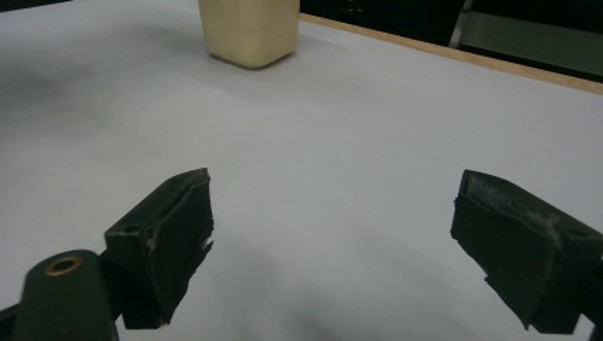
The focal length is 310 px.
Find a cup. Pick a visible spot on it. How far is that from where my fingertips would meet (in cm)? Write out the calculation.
Where the fingertips would meet: at (325, 188), depth ≈ 11.2 cm
Cup: at (249, 27), depth ≈ 28.7 cm
Forward = object depth − fingertip depth = 28.7 − 11.2 = 17.5 cm
Right of the fingertips ≈ -5.7 cm
Down from the fingertips ≈ -13.9 cm
Total distance = √(forward² + right² + down²) = √(17.5² + (-5.7)² + (-13.9)²) = 23.1 cm
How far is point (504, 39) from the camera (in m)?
1.415
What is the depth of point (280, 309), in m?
0.139
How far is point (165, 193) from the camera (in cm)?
7.6
